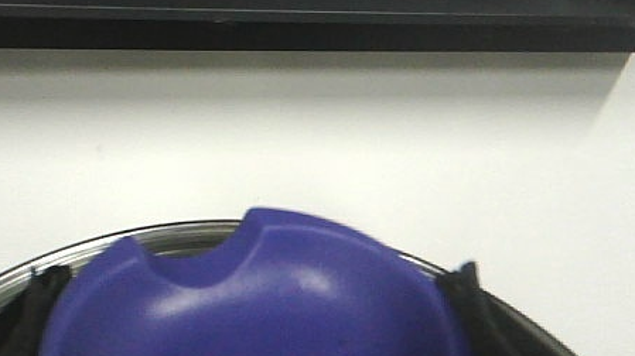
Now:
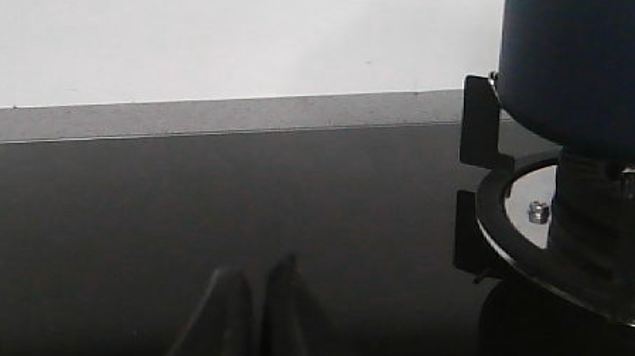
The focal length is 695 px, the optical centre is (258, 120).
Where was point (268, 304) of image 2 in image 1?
on the gripper
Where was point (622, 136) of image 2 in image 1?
out of view
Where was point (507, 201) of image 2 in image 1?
out of view
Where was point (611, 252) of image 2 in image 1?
out of view
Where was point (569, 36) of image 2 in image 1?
out of view
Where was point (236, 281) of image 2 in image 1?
on the gripper
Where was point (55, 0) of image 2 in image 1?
out of view
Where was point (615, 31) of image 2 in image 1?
out of view
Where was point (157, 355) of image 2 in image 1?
out of view
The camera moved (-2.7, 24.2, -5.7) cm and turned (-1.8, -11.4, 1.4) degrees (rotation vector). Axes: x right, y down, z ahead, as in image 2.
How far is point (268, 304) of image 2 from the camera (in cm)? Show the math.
In image 1: it moves with the camera, so can't triangulate
Depth ≈ 10.0 cm
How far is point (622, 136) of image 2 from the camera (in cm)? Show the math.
In image 1: out of view, so can't triangulate
Depth ≈ 25.1 cm
